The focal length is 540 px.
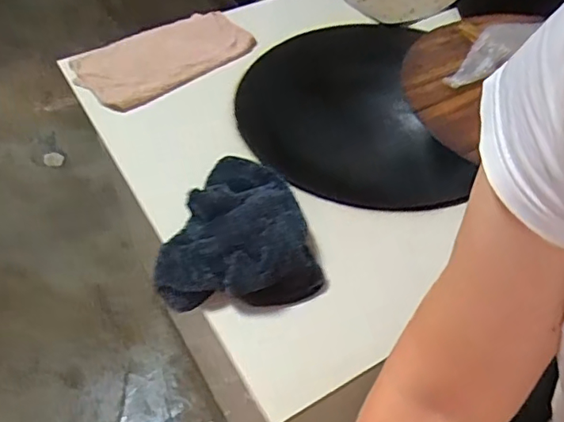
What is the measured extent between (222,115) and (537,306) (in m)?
0.88

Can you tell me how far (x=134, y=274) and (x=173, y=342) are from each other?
25.1 centimetres

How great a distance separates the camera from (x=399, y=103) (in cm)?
103.2

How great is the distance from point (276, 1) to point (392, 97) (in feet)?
1.04

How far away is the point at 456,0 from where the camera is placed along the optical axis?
3.728ft

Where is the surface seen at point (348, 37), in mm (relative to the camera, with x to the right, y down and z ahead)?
(131, -342, 1065)

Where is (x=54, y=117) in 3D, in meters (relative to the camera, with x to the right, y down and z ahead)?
(-0.836, -0.343, 1.996)

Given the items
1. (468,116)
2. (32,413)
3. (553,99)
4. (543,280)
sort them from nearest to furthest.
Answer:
(553,99) → (543,280) → (468,116) → (32,413)

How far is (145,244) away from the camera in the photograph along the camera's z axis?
63.22 inches

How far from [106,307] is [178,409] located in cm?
42.2

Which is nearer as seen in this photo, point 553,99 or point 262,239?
point 553,99

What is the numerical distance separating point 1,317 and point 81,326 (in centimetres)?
26.3

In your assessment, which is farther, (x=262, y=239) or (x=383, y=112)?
(x=383, y=112)

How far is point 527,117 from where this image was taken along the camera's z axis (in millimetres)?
265

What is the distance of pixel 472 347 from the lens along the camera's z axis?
0.34 meters

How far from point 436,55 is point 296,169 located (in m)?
0.32

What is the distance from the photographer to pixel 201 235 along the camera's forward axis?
0.69 meters

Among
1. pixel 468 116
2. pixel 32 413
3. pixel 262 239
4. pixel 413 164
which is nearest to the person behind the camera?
pixel 262 239

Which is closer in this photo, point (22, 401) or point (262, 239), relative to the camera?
point (262, 239)

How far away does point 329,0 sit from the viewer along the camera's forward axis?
1.11 meters

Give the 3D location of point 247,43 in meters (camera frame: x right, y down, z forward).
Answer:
(-0.066, -0.321, 1.035)

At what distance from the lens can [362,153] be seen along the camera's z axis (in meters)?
0.98

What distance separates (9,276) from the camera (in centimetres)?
165.6
